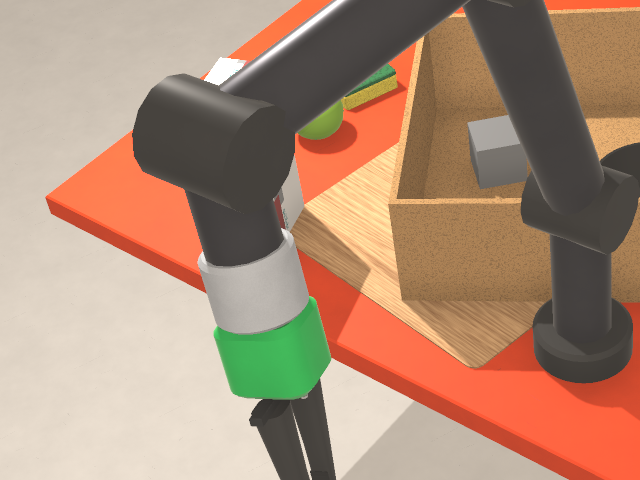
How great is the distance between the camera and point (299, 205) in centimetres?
140.7

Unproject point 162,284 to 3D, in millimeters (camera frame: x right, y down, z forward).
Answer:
(-279, 79, 2448)

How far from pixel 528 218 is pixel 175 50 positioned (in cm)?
199.3

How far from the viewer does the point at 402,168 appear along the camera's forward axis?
4.128 ft

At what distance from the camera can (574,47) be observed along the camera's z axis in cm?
142.7

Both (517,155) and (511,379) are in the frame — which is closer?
(511,379)

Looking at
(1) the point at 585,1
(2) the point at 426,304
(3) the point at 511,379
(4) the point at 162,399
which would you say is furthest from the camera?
(4) the point at 162,399

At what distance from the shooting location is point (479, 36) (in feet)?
2.96

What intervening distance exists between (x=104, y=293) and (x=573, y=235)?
148.5cm

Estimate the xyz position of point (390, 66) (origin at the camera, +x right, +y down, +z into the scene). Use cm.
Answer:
(7.9, -19.4, 154.3)

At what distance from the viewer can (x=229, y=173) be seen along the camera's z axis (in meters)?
0.78

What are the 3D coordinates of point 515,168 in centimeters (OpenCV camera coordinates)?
(19.6, -7.2, 138.4)

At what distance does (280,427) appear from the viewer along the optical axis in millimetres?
865

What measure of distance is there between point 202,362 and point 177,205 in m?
0.87

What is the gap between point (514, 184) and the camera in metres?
1.40

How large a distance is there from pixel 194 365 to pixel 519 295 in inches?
43.37

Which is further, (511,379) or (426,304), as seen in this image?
(426,304)

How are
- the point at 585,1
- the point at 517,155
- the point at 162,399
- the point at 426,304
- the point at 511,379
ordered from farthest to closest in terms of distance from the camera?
the point at 162,399 → the point at 585,1 → the point at 517,155 → the point at 426,304 → the point at 511,379

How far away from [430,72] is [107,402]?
102.4 cm

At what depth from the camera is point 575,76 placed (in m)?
1.45

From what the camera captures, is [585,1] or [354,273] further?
[585,1]

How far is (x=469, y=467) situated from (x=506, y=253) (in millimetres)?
879

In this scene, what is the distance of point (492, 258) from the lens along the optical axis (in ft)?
4.08
